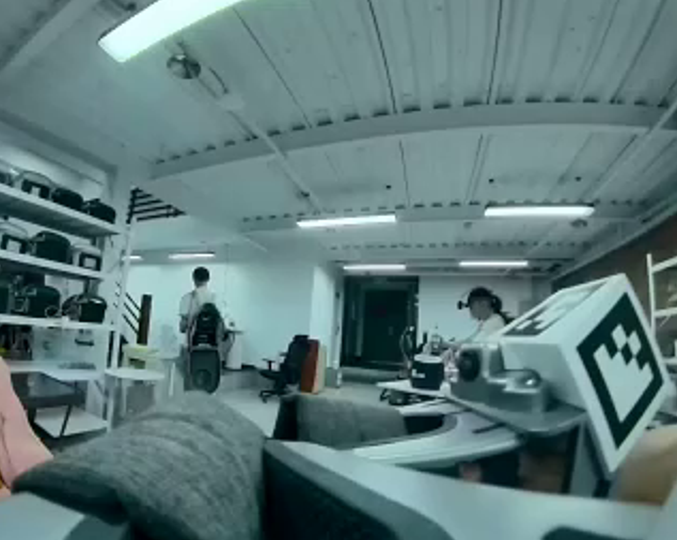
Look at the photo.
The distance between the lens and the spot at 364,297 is 21.2ft.
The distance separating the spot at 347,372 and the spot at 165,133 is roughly 17.2ft.
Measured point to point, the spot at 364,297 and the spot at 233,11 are 17.8ft apart.
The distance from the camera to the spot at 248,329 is 18.0ft.
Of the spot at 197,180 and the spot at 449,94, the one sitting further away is the spot at 197,180.
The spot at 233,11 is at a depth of 5.1ft.
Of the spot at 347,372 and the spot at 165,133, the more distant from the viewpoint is the spot at 347,372.
